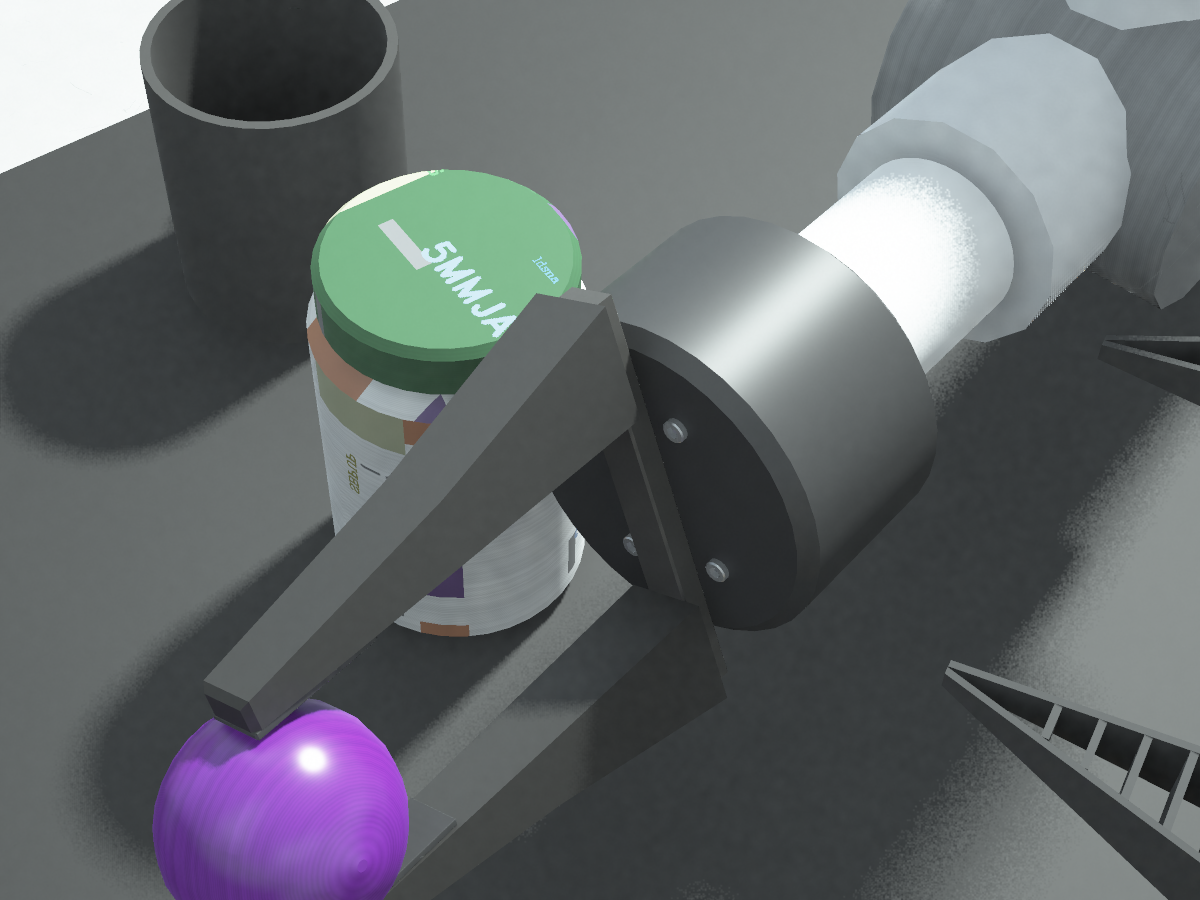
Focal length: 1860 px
How far is it from the surface at column 341, row 592 over to the ball at column 282, row 812?
3.7 cm
Which lies at a shorter distance from the camera: the surface at column 619, row 78 or the ball at column 282, row 812?
the ball at column 282, row 812
Of the surface at column 891, row 12 and the surface at column 1191, row 506, which sits deeper in the scene?
the surface at column 891, row 12
Camera distance of the surface at column 341, row 592?
30.9 cm
Which of these is closer to the viewer: the surface at column 111, row 96 or the surface at column 321, row 839?
the surface at column 321, row 839
